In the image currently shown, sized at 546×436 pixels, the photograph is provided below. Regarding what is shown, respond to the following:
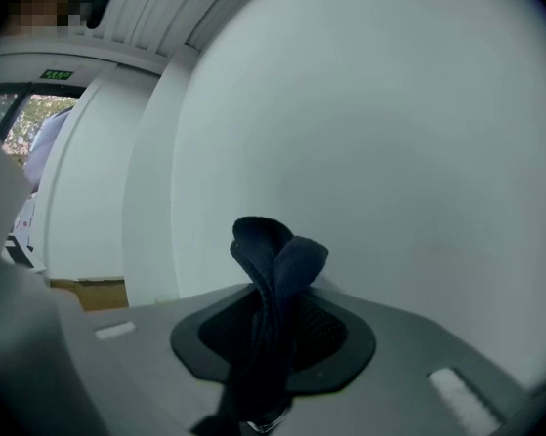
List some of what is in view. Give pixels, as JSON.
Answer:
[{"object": "cloth", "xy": [275, 280]}]

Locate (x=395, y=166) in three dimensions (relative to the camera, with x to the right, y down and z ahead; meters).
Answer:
(0.092, -0.039, 0.089)

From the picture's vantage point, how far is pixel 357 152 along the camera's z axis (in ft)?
0.357

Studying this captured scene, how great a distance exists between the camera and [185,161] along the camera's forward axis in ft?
1.454

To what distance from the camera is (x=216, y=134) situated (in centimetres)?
29.5

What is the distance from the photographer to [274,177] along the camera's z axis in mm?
173

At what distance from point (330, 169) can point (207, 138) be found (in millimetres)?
333

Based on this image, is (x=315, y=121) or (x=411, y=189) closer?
(x=411, y=189)

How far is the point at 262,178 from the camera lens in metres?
0.188

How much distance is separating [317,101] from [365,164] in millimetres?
92

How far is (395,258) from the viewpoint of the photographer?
0.293ft

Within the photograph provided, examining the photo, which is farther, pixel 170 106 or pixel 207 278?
pixel 170 106

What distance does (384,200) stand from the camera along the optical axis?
96 millimetres

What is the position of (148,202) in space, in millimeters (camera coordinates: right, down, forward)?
(-493, -59, 486)

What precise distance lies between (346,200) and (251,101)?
0.235m

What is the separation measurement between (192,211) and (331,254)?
0.349 m

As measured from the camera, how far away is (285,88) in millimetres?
165

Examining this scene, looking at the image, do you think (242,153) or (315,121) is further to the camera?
(242,153)
